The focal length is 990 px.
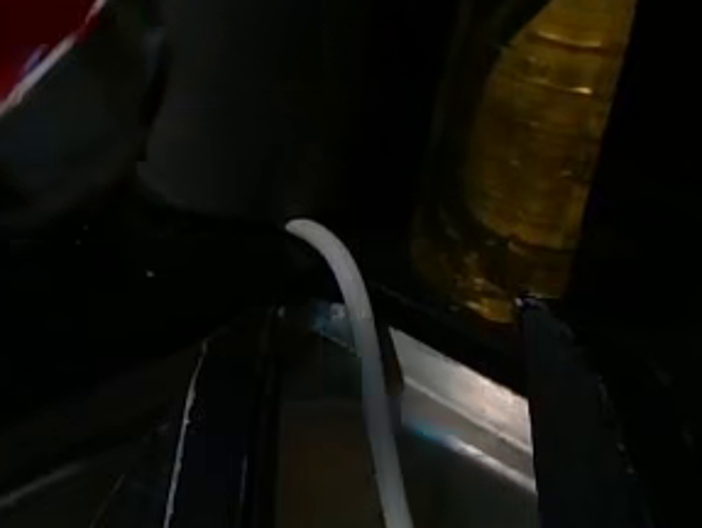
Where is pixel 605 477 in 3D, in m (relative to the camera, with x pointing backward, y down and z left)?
(-0.083, 0.017, -0.021)

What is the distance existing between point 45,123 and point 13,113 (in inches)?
0.44

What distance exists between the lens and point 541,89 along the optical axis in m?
0.387

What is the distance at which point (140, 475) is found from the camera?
0.079 metres

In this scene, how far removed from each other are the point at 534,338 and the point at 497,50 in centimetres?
30.8

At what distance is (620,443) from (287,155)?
37.4 cm

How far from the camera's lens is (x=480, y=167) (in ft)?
1.357

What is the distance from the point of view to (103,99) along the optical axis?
12.13 inches

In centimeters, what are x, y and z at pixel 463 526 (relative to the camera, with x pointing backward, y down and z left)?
(-39.0, 10.1, -4.3)

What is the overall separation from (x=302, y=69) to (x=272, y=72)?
0.51 inches

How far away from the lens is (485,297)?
42.0 cm

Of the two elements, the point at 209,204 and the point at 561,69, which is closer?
the point at 561,69

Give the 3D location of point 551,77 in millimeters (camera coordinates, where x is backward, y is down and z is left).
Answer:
(-382, -74, -78)

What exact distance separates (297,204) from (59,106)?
17.8 centimetres

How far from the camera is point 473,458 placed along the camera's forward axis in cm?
38.7

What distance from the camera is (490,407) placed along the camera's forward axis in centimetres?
39.1

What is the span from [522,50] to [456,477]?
0.171 m

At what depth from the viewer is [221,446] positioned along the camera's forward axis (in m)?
0.082

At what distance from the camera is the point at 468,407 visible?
0.395 meters
